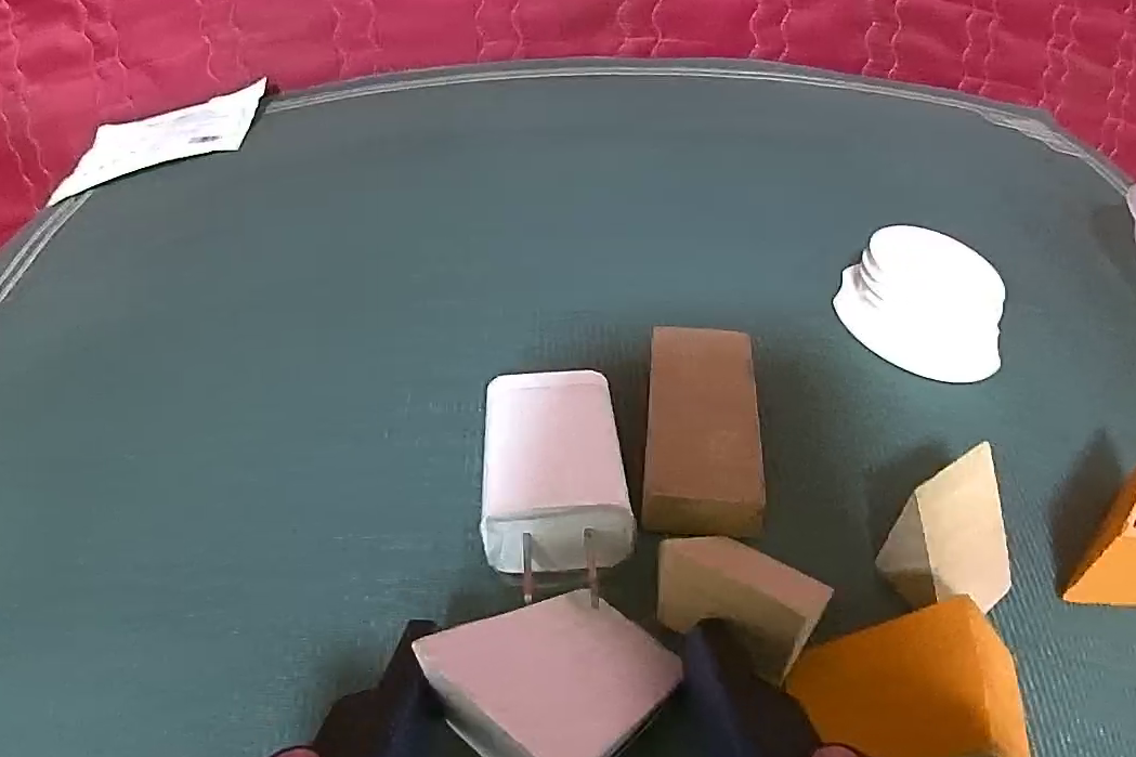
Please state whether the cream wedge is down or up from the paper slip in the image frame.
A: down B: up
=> A
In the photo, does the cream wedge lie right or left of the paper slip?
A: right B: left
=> A
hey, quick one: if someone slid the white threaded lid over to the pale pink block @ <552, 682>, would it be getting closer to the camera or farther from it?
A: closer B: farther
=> A
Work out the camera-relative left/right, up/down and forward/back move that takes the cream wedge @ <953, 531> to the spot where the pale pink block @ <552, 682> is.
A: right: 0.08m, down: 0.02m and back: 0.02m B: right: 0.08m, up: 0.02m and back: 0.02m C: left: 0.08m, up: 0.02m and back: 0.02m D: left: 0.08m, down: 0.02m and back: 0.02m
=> D
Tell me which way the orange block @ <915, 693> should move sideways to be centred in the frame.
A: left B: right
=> A
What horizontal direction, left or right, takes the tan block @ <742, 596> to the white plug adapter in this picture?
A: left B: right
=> A
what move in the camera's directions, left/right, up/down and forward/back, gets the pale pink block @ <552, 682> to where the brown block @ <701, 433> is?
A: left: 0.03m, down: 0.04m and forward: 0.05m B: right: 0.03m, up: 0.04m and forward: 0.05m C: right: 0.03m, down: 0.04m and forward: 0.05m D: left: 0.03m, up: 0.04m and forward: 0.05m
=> B
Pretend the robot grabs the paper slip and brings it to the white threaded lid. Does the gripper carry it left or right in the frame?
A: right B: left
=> A
